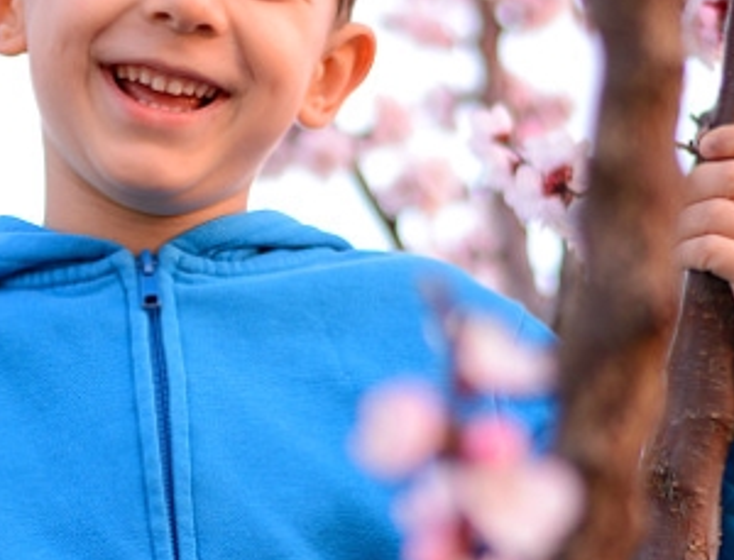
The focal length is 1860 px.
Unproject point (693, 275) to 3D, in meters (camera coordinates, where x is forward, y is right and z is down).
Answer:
(1.48, 0.25, 0.00)

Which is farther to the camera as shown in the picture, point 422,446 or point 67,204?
point 67,204

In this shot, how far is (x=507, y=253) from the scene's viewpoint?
3.32 m

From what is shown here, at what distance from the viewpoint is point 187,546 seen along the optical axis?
1.69 m

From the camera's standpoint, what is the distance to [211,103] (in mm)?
1841

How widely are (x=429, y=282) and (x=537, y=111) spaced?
3.41 meters

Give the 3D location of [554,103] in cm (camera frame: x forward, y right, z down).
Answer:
(416, 41, -39)

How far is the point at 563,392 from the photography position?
54 cm

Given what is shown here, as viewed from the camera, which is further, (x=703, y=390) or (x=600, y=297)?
(x=703, y=390)

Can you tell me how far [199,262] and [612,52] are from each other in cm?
139

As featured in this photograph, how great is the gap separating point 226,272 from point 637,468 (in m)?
1.38

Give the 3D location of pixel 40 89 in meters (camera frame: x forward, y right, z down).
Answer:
(1.88, -0.33, -0.19)

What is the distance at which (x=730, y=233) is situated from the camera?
1476 millimetres

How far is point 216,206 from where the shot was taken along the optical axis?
196cm

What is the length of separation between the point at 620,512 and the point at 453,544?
15cm

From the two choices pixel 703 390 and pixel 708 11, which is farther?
pixel 708 11

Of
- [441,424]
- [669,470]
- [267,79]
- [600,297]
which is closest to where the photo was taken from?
[600,297]

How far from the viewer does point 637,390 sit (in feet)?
1.74

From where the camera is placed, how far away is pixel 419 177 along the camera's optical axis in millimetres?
4778

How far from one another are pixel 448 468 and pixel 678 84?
167 millimetres

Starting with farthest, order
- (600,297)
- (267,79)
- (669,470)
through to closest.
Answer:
(267,79)
(669,470)
(600,297)

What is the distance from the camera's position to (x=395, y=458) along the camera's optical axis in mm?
677

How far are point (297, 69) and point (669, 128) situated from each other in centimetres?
133
